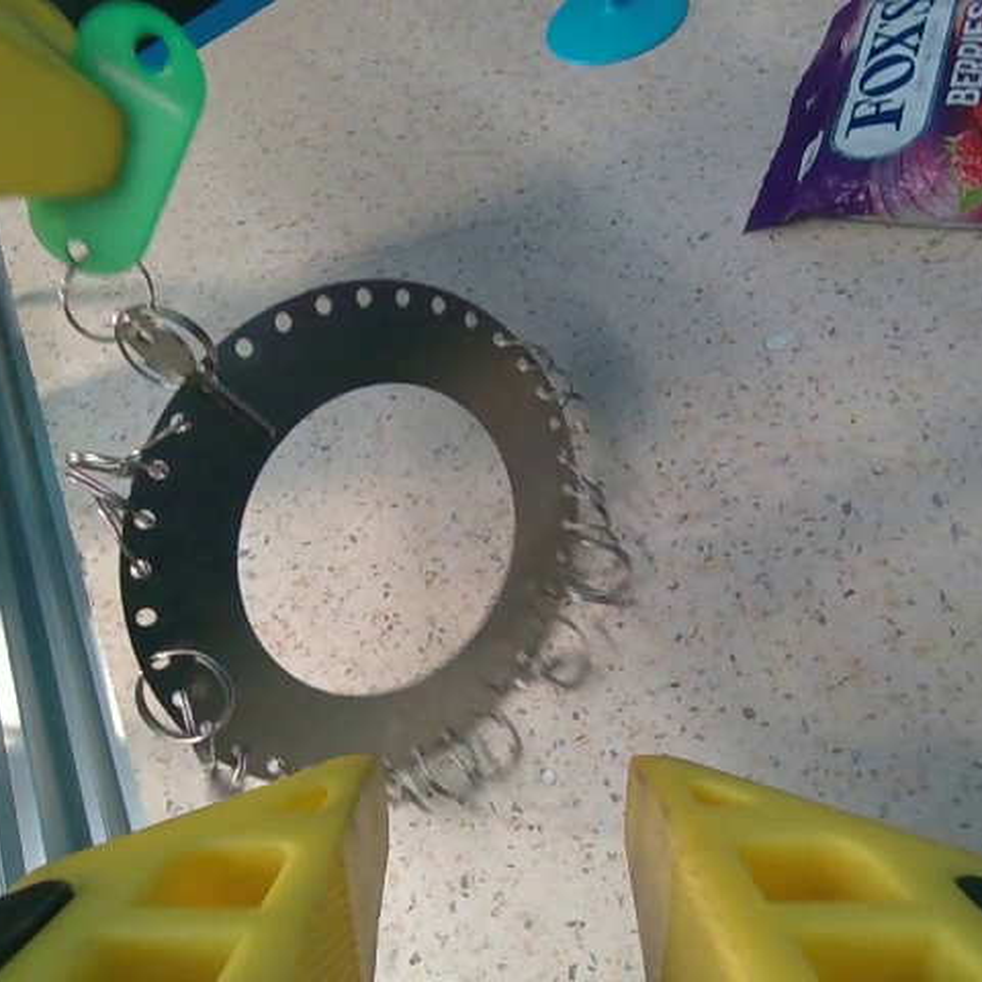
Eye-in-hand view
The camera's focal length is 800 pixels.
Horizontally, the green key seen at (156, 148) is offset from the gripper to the left.
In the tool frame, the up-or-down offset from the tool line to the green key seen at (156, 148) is 6.6 centimeters up.
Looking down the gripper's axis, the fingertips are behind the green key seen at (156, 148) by 8.6 centimeters.
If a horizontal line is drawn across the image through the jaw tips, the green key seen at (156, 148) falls above it.
